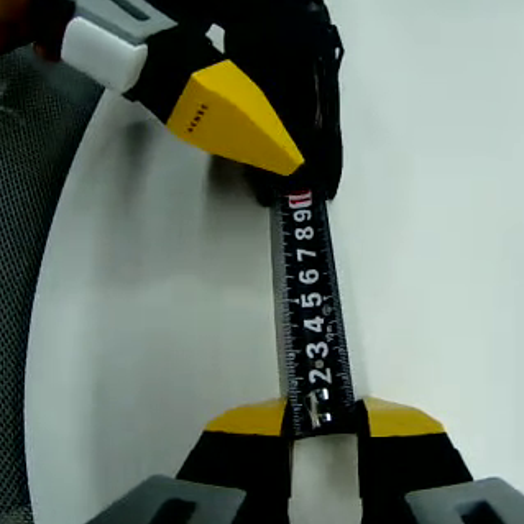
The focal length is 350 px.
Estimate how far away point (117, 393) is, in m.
0.130
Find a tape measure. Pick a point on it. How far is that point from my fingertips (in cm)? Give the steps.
Where the fingertips would meet: pixel (325, 395), depth ≈ 12.5 cm
Tape measure: pixel (311, 334), depth ≈ 12.4 cm
Forward = object depth - fingertip depth = 12.4 - 12.5 = -0.1 cm
Right of the fingertips ≈ -0.5 cm
Down from the fingertips ≈ -2.6 cm
Total distance = √(forward² + right² + down²) = √((-0.1)² + (-0.5)² + (-2.6)²) = 2.6 cm
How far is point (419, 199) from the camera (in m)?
0.168
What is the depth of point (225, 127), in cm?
11.1
